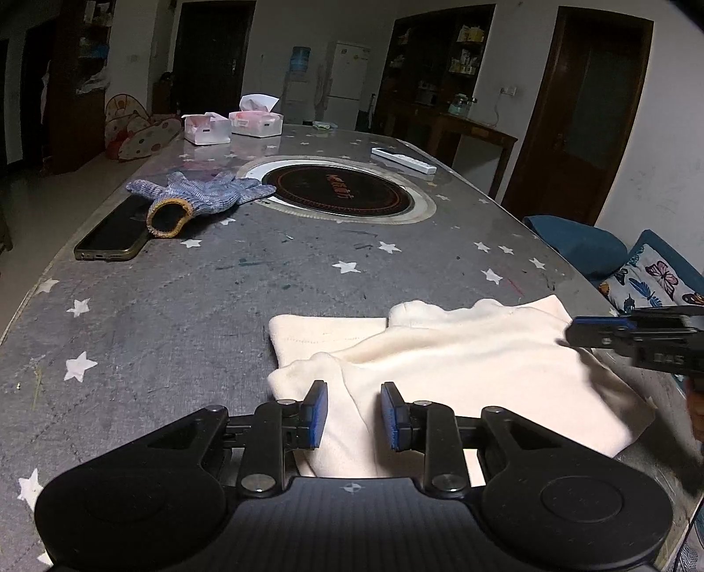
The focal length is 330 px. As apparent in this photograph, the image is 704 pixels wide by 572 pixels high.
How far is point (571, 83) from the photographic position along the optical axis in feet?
5.292

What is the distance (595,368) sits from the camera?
211 millimetres

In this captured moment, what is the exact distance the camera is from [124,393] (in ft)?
0.504

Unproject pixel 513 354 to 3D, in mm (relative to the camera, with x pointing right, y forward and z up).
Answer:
(111, 210, -31)

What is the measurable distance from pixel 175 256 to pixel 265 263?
8.7cm

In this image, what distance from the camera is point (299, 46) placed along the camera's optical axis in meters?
3.467

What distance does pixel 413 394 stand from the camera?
0.176 metres

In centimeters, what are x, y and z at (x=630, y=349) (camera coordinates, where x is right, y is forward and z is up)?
(19.3, 16.7, -2.8)

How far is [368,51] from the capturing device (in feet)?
11.339

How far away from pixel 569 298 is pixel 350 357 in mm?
325

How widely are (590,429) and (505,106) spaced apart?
2898mm

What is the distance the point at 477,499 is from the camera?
5.5cm

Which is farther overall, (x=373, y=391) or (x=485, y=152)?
(x=485, y=152)

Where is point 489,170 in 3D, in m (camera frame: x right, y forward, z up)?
(1.170, 2.492, 1.216)

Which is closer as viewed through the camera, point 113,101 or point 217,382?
point 217,382

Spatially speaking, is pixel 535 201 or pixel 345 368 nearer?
pixel 345 368

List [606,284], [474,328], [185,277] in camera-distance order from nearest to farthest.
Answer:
1. [474,328]
2. [185,277]
3. [606,284]

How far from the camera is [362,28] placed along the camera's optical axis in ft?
11.311

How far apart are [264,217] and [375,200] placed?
0.183m

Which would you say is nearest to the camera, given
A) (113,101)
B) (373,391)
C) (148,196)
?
(373,391)

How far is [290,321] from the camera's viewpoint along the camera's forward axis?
204mm

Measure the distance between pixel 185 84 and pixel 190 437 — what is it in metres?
5.045

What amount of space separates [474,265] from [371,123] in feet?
15.398
